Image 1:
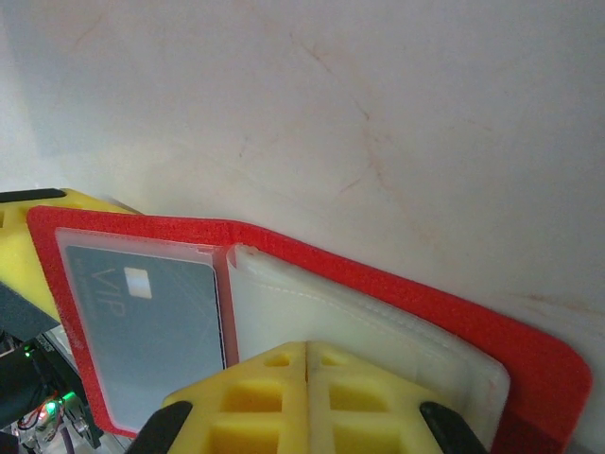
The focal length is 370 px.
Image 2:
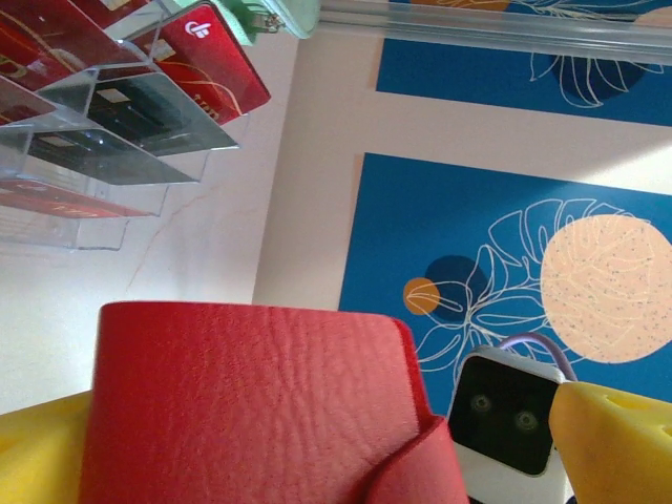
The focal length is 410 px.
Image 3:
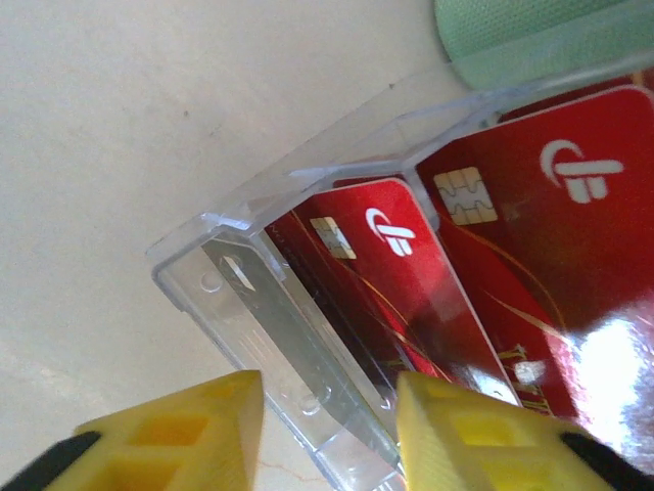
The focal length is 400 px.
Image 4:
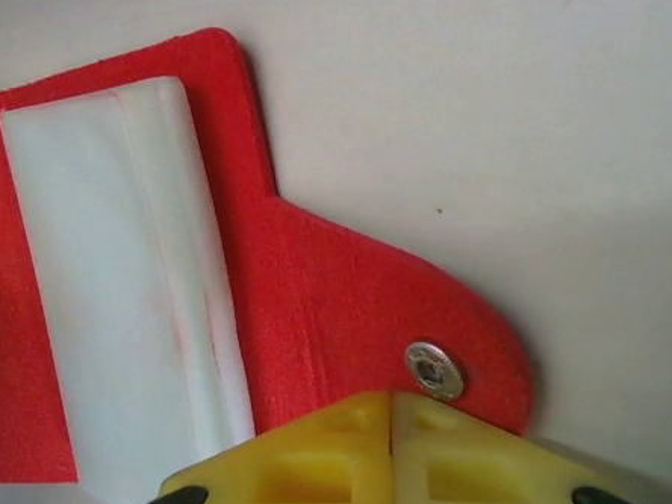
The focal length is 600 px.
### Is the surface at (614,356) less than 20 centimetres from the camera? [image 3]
Yes.

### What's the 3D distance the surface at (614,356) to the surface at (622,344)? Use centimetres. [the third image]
approx 0.4 centimetres

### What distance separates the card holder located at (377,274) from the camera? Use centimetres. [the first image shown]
Maybe 8.4 centimetres.

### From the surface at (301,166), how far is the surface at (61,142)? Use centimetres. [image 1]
approx 15.0 centimetres

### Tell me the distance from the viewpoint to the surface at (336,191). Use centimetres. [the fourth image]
The depth is 9.4 centimetres.

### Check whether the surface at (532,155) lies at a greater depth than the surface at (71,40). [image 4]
No.

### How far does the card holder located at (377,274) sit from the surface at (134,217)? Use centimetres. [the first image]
About 7.5 centimetres.

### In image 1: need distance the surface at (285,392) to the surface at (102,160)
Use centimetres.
Around 13.4 centimetres.

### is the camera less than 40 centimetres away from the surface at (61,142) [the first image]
Yes.

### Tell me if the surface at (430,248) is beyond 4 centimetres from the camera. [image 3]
Yes.

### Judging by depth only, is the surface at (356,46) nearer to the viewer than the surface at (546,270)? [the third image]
No.

